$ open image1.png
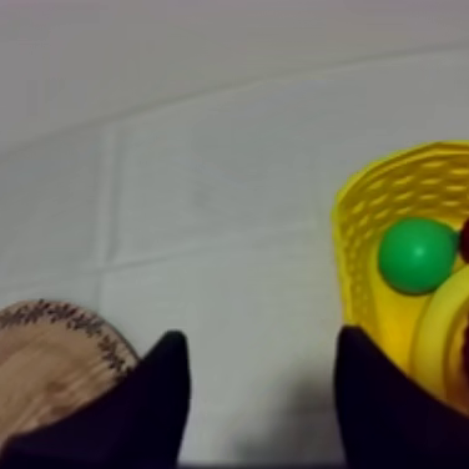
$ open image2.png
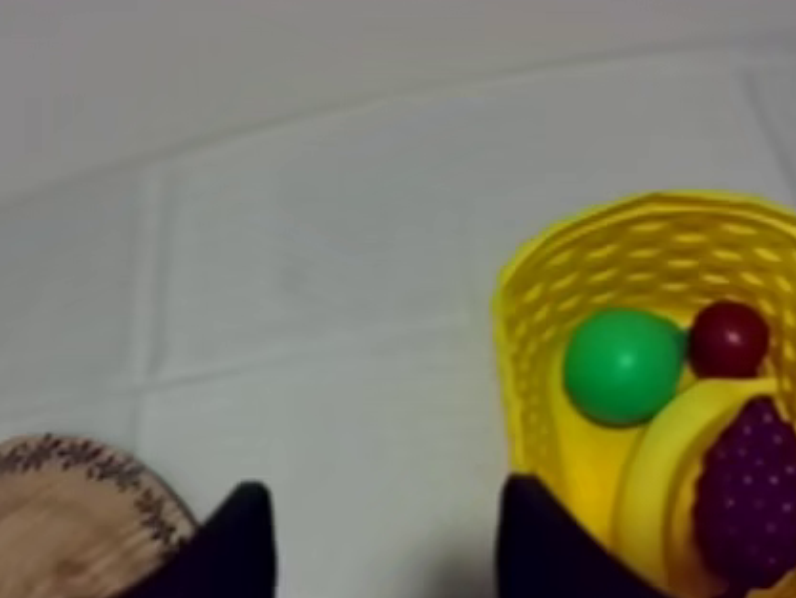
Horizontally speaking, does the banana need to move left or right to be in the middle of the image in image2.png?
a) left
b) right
a)
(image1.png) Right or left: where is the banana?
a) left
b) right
b)
